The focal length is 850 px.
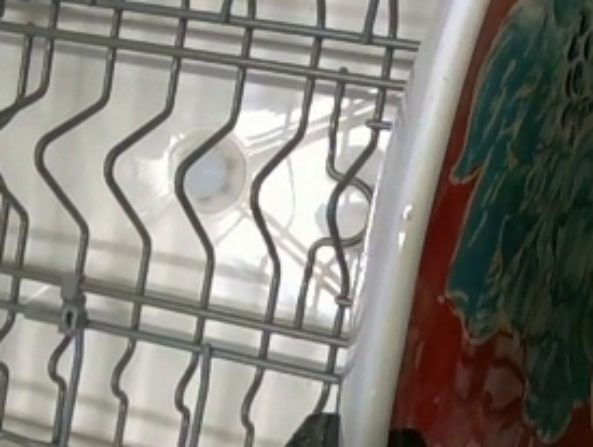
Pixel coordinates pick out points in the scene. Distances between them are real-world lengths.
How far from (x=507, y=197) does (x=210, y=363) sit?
249 millimetres

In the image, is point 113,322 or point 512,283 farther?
point 113,322

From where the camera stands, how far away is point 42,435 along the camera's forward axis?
0.385 meters

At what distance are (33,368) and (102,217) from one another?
7.5 centimetres

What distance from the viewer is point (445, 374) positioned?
0.432 ft

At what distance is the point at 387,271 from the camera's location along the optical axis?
10.1cm

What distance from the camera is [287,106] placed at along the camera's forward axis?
0.357 m

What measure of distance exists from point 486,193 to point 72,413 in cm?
29.7

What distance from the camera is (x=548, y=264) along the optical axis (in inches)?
6.14

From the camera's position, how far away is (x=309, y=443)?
0.127 meters

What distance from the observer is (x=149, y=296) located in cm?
36.8

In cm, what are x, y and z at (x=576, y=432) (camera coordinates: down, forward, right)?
(4.8, 18.7, 6.5)

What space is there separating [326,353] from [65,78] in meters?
0.161

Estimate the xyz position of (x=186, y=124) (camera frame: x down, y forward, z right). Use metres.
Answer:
(-0.040, 0.369, -0.044)

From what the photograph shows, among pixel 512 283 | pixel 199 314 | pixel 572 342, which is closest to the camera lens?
pixel 512 283

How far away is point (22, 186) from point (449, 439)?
294 mm

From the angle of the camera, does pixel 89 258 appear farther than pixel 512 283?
Yes

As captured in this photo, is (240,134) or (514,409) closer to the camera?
(514,409)

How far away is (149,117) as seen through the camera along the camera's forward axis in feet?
1.226

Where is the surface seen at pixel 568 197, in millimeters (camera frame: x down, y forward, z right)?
(-5, 156, 51)

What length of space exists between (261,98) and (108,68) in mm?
67

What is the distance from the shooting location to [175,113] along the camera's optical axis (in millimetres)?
371

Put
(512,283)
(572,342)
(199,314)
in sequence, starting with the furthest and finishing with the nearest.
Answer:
(199,314)
(572,342)
(512,283)
